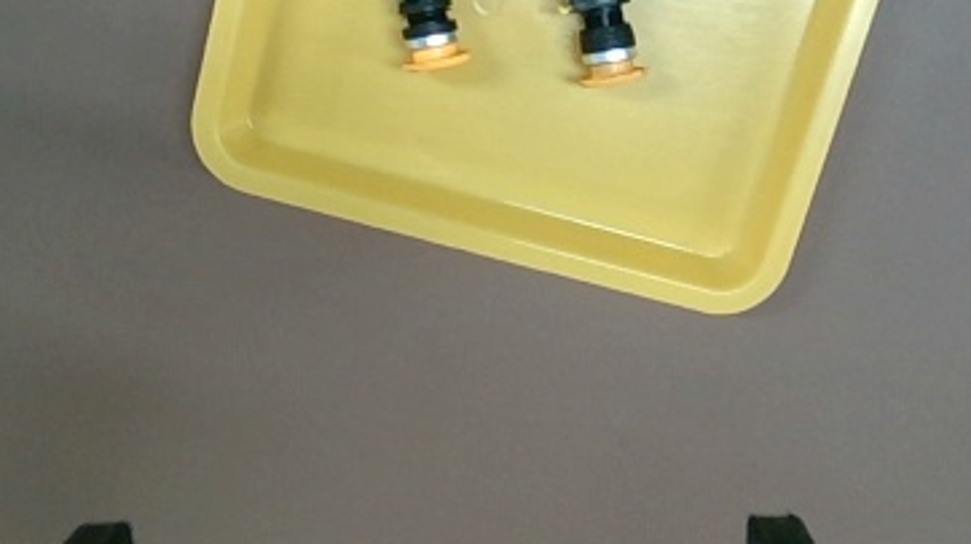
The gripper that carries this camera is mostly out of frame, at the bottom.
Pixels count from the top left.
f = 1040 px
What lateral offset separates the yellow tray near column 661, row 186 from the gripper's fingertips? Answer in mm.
Something like 99 mm to the right.
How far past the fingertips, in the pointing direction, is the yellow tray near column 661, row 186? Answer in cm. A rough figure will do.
About 42 cm.
